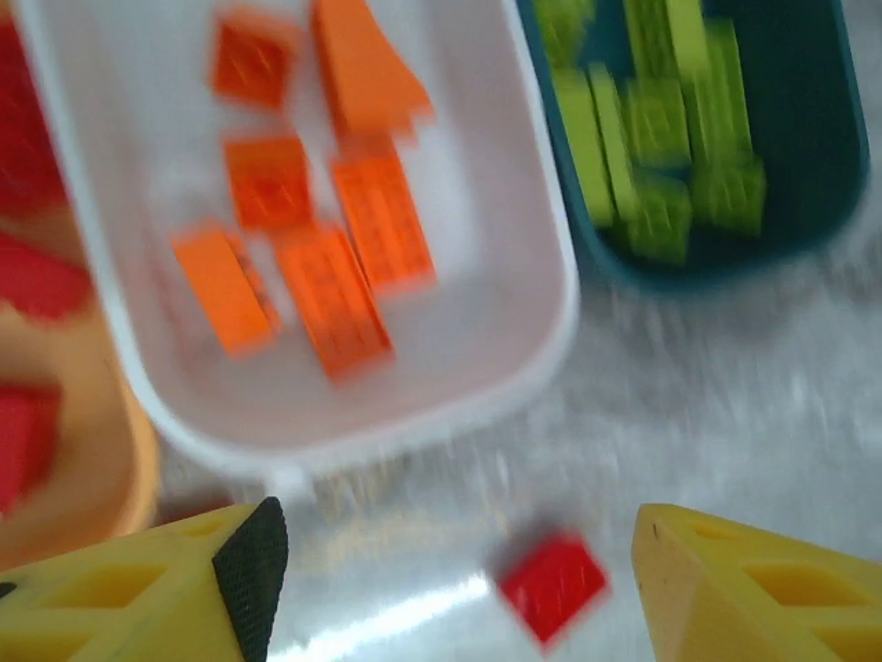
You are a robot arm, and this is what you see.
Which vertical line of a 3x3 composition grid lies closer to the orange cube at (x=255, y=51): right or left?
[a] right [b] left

b

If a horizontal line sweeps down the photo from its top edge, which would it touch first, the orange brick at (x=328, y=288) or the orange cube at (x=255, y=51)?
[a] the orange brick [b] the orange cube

b

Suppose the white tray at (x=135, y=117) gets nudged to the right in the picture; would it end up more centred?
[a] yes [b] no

a

